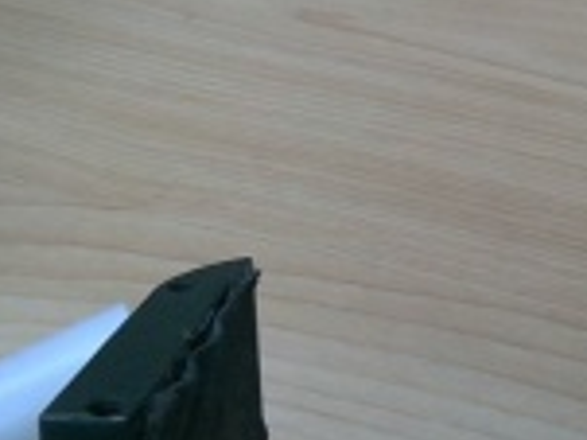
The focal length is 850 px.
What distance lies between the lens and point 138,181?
0.805 ft

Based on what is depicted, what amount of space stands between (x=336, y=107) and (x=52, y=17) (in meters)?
0.110

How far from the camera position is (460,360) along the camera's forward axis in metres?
0.190

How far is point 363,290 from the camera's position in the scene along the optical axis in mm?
208

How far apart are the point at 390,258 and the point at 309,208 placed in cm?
2.8

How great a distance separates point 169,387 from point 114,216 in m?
0.167

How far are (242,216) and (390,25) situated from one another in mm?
89

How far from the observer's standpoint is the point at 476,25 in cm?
27.0

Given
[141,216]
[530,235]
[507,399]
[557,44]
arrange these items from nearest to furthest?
1. [507,399]
2. [530,235]
3. [141,216]
4. [557,44]

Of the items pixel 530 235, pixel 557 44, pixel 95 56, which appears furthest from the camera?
pixel 95 56

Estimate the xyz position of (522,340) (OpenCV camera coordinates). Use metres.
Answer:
(0.053, 0.028, 0.191)

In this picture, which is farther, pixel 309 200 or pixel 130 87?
pixel 130 87

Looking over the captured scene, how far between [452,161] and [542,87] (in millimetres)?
41

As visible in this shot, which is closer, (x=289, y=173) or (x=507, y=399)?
(x=507, y=399)

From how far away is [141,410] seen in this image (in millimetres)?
71

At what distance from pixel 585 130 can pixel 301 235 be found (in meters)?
0.086

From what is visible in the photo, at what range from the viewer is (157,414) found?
72 mm

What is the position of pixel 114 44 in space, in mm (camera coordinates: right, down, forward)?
(-56, -56, 288)

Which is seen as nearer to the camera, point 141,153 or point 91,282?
point 91,282

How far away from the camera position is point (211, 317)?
0.089 meters

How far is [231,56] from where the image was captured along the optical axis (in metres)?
0.276

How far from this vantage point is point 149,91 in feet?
0.885

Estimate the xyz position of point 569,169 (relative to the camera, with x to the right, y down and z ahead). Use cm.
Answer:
(7.5, -1.4, 22.3)
